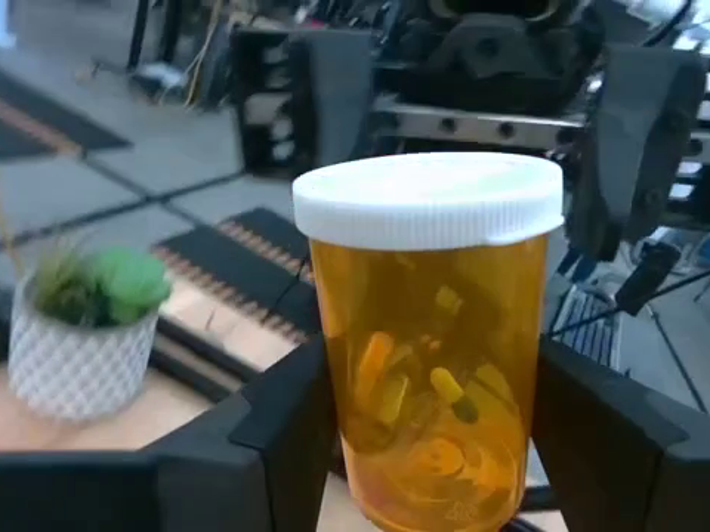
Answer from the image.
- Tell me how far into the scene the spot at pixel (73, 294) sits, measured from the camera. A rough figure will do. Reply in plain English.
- That's 46 cm.
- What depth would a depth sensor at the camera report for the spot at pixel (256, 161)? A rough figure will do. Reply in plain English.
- 19 cm, roughly.
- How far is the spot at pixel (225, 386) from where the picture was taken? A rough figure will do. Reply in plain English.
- Its depth is about 62 cm.
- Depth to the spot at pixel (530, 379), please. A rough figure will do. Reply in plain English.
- Roughly 9 cm from the viewpoint.
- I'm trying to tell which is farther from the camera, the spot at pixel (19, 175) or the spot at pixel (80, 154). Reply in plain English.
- My answer is the spot at pixel (80, 154).
